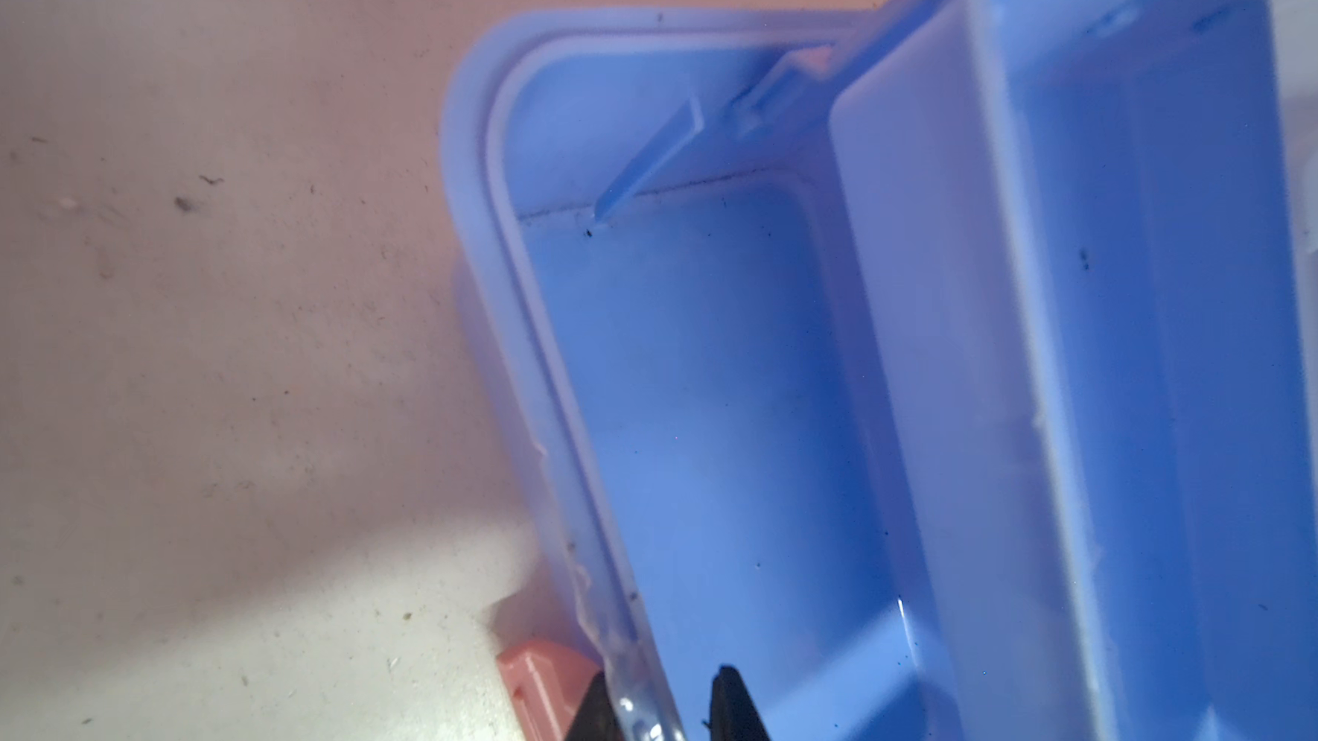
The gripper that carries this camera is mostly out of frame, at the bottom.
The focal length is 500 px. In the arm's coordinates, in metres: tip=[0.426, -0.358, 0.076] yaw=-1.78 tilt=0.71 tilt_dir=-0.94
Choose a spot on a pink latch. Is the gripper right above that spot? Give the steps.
Pink latch: at (535, 675)
Spot straight below the gripper: (654, 706)
Offset right in the picture ≈ -0.008 m
Offset up in the picture ≈ -0.011 m (as if seen from straight overhead; perspective puts the point's pixel above the landing spot)
Picture right, in the arm's axes = (cos(yaw), sin(yaw)) = (cos(-1.78), sin(-1.78)) = (-0.208, -0.978)
Picture up, in the arm's axes = (-sin(yaw), cos(yaw)) = (0.978, -0.208)
Move = offset right * picture right + offset up * picture up = -0.008 * (-0.208, -0.978) + (-0.011) * (0.978, -0.208) = (-0.009, 0.010) m
Goal = tip + move = (0.426, -0.358) + (-0.009, 0.010) = (0.417, -0.348) m
Length of the move = sqrt((-0.009)^2 + 0.010^2) = 0.013 m
Lined up (within 0.02 m)? 0.013 < 0.02, so yes
